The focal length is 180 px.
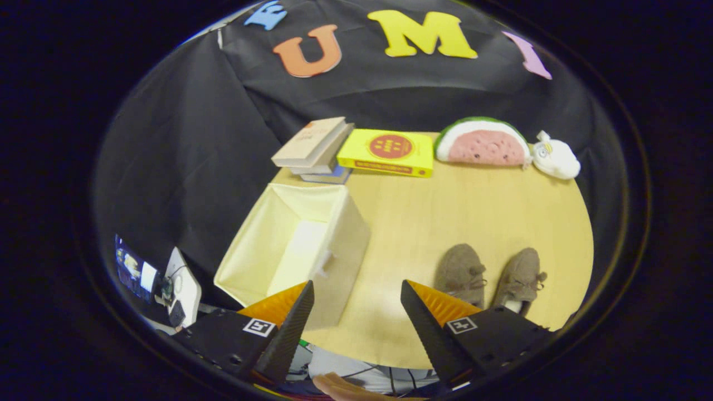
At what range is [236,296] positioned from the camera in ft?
0.687

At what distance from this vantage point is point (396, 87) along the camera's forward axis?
56.5cm

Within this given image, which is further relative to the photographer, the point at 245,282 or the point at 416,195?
the point at 416,195

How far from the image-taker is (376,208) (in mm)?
435

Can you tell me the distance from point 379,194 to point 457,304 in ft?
1.289

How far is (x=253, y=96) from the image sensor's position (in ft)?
2.333

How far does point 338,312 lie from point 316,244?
18.8 cm

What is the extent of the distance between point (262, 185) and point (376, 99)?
851 millimetres

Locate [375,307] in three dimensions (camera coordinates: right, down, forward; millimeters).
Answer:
(25, 215, 271)

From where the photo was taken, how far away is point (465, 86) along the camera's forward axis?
44.5cm

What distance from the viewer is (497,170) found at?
41.2 cm

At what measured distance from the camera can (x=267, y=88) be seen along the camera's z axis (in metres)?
0.669

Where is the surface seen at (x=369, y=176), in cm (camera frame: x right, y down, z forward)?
(2.1, -9.2, 52.1)

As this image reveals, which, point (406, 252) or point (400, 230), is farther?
point (400, 230)

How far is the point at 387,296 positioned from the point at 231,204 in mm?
1032

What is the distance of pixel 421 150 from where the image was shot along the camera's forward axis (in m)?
0.470

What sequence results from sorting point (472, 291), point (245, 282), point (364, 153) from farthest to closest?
point (364, 153) > point (245, 282) > point (472, 291)

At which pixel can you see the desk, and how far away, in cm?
[445, 223], 35.6 cm
